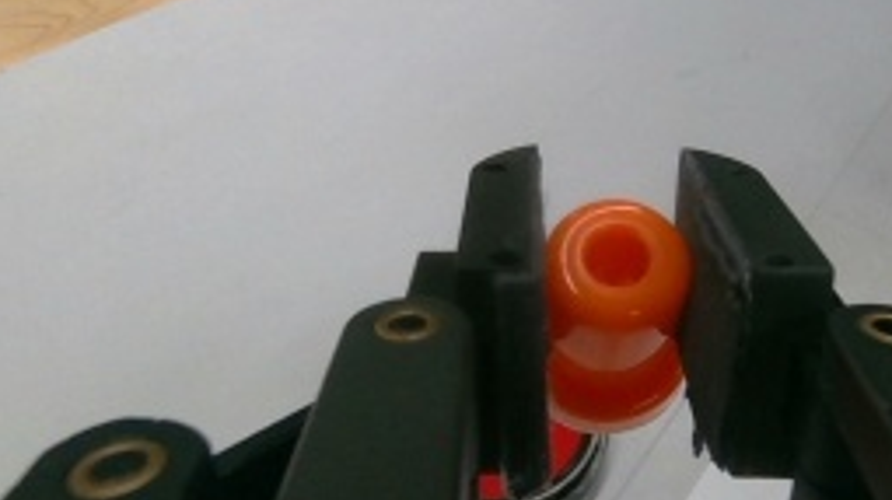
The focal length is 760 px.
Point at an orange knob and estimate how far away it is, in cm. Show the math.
Position in the image: (613, 250)
Edges: (619, 201), (619, 428)
Size in pixels = 428 - 201 = 227 px
Real size ≈ 3.0 cm
Depth = focal length · real size / size in pixels = 760 · 3.0 / 227 = 10.0 cm
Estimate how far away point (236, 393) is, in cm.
21.8
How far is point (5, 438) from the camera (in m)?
0.201
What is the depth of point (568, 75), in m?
0.343
